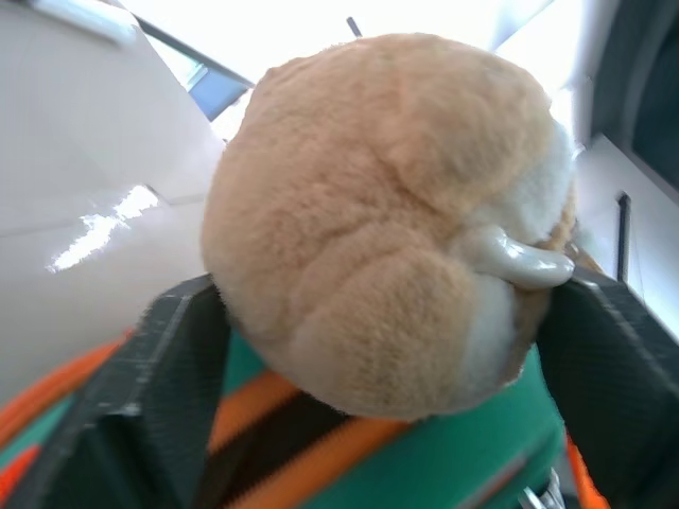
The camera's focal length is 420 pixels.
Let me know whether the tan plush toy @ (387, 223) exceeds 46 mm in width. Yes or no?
Yes.
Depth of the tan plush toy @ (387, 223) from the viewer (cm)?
7.2 cm.
